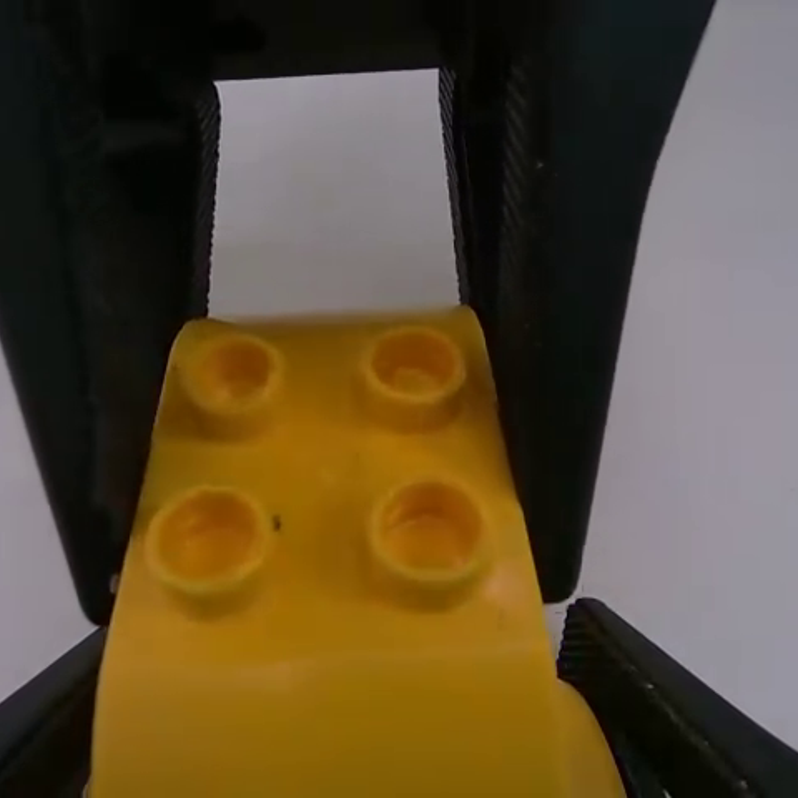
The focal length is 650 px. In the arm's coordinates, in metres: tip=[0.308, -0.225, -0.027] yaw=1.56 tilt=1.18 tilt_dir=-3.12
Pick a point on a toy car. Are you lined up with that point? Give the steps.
Toy car: pixel (328, 715)
Going straight down, the gripper lands at: (360, 640)
Gap right in the image ≈ 0.002 m
Gap up in the image ≈ -0.022 m
Image right, in the arm's axes = (cos(yaw), sin(yaw)) = (cos(1.56), sin(1.56)) = (0.011, 1.000)
Image up, in the arm's axes = (-sin(yaw), cos(yaw)) = (-1.000, 0.011)
Move = gap right · image right + gap up · image up = 0.002 · (0.011, 1.000) + (-0.022) · (-1.000, 0.011) = (0.022, 0.002) m
Target = tip + move = (0.308, -0.225) + (0.022, 0.002) = (0.330, -0.223) m
Distance to move = √(0.022² + 0.002²) = 0.022 m
Lined up (within 0.02 m)? 0.022 ≥ 0.02, so no
